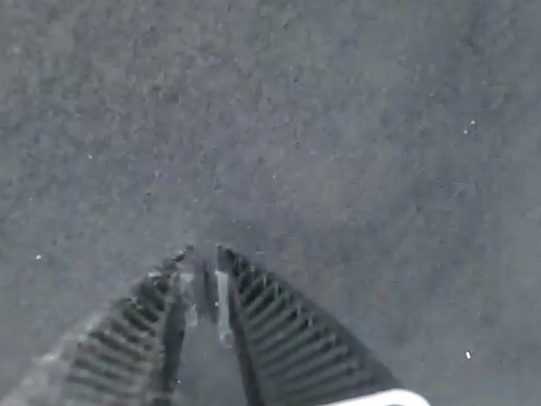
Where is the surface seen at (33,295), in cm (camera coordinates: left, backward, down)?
(6.3, -13.2, 2.4)

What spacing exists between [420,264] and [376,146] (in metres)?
0.041

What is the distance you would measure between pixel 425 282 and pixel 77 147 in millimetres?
110

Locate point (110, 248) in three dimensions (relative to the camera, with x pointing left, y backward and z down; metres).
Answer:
(0.043, -0.133, 0.012)

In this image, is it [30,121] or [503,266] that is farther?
[503,266]

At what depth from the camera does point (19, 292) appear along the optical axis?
5.14 inches

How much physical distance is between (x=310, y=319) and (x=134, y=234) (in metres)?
0.055

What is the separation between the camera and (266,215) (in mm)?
141

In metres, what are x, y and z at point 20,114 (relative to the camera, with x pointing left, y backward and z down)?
(0.059, -0.117, -0.021)

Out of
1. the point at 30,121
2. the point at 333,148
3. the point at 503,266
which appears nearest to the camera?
the point at 30,121

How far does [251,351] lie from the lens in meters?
0.095

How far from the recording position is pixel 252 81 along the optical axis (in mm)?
128

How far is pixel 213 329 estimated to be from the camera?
0.469 feet

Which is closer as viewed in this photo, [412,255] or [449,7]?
[449,7]

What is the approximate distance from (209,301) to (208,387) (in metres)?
0.030

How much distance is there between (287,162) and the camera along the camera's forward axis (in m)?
0.137

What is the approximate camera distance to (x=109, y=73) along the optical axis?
0.390 feet

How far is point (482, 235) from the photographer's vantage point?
160 millimetres

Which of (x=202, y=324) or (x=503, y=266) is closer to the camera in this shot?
(x=202, y=324)

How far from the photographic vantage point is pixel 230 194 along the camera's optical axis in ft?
0.446

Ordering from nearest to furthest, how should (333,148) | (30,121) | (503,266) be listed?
(30,121), (333,148), (503,266)

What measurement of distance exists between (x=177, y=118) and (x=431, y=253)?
8.7 centimetres

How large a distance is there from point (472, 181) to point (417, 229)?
0.069 feet
